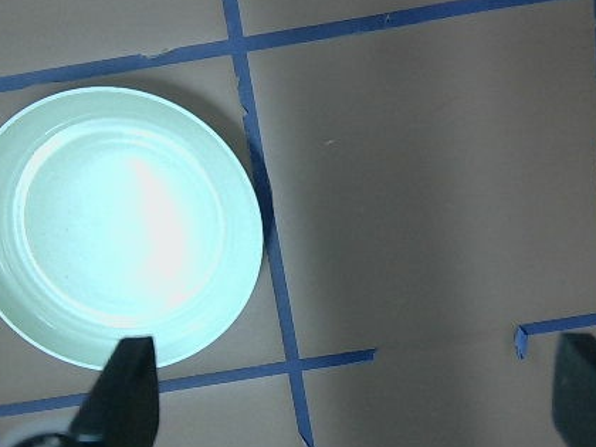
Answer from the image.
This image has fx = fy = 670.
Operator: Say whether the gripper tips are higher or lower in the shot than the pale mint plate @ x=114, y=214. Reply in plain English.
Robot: The gripper tips are lower in the shot.
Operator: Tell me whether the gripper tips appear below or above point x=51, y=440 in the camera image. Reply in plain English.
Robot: The gripper tips appear above point x=51, y=440 in the camera image.
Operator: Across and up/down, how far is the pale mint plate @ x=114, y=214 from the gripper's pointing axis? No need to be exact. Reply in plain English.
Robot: To line the gripper up with the pale mint plate @ x=114, y=214 in its own frame, it should move 15 centimeters to the left and 4 centimeters down.
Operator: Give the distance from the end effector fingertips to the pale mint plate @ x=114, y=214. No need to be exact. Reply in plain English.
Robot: The pale mint plate @ x=114, y=214 lies roughly 33 centimeters from the fingertips.
